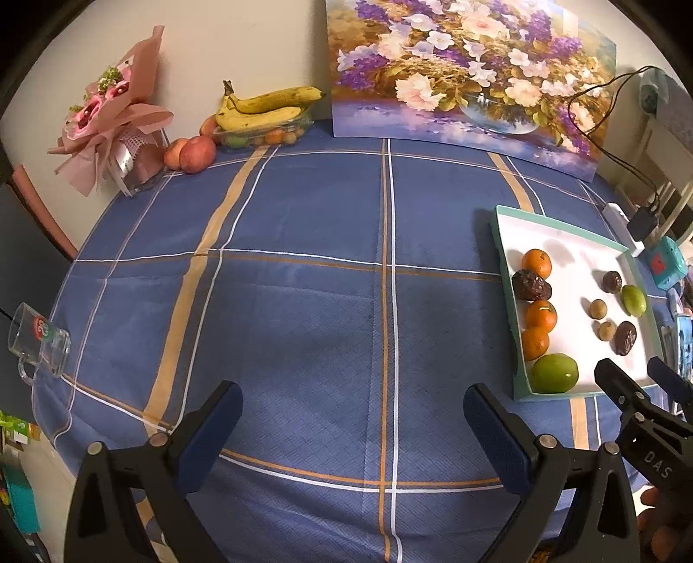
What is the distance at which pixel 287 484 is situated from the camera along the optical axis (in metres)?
0.175

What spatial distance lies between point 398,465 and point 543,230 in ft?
1.113

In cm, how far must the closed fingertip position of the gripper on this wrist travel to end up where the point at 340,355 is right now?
9.9

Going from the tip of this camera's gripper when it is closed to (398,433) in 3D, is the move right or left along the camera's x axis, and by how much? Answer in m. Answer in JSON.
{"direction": "right", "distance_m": 0.039}

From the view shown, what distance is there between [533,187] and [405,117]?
0.251 m

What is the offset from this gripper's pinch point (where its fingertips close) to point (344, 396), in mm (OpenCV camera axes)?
(-5, 41, 81)

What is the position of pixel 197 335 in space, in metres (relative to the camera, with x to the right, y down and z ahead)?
(-0.158, 0.032, 0.241)

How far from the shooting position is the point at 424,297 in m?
0.254

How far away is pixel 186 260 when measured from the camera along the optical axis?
0.289 metres

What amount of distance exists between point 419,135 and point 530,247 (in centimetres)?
28.0

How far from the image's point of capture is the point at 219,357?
0.756 feet

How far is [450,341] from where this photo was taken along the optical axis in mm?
231

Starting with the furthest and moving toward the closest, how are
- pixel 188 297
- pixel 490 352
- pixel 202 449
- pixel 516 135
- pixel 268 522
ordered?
pixel 516 135 → pixel 188 297 → pixel 490 352 → pixel 268 522 → pixel 202 449

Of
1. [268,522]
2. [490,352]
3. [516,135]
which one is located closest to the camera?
[268,522]

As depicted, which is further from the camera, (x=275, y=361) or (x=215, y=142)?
(x=215, y=142)

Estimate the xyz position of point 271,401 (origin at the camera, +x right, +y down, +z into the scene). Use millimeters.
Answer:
(-67, 83, 211)

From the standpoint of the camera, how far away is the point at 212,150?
385mm

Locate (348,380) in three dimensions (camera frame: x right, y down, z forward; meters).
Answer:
(-0.002, 0.064, 0.218)

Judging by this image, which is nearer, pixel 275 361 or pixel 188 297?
pixel 275 361

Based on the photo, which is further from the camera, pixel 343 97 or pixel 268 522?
pixel 343 97

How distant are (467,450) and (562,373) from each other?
10.8 centimetres

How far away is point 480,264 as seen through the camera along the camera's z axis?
10.62 inches

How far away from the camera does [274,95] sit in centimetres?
35.5

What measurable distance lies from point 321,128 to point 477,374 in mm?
497

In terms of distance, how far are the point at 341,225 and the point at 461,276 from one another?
5.84 inches

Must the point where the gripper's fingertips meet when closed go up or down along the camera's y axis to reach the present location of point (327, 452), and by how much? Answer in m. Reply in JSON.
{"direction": "down", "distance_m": 0.083}

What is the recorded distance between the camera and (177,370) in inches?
8.79
